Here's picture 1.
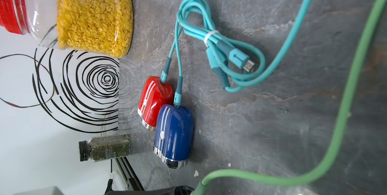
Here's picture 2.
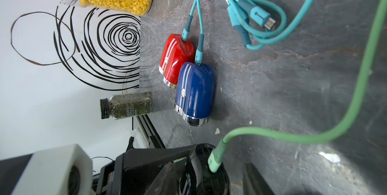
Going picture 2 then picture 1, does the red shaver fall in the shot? yes
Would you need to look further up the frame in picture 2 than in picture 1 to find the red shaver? yes
